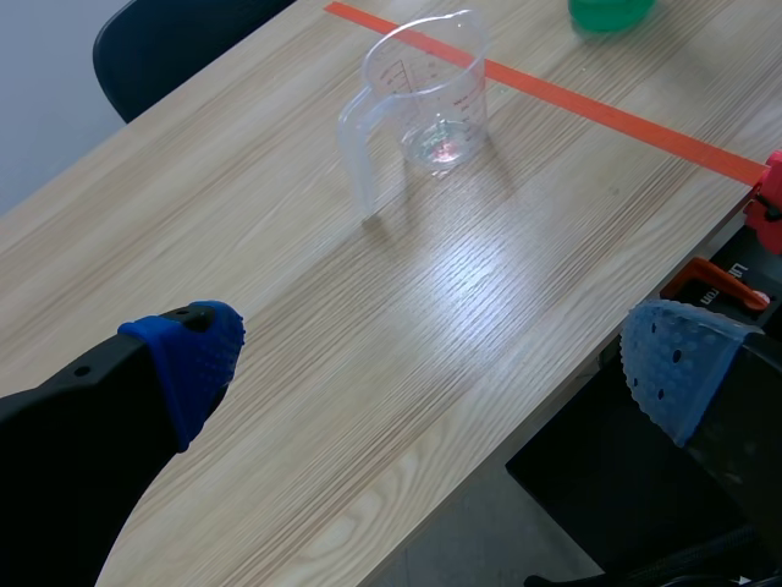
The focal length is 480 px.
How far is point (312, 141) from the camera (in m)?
0.469
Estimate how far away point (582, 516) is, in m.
0.445
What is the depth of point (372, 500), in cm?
27.7
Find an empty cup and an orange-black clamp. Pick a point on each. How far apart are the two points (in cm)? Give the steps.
Empty cup: pixel (429, 105), depth ≈ 33.3 cm
Orange-black clamp: pixel (721, 287), depth ≈ 48.4 cm
Gap in the image plane ≈ 33.2 cm
Depth gap = 48.4 - 33.3 = 15.1 cm
Straight-line distance = √(gap in the image plane² + depth gap²) = √(33.2² + 15.1²) = 36.5 cm
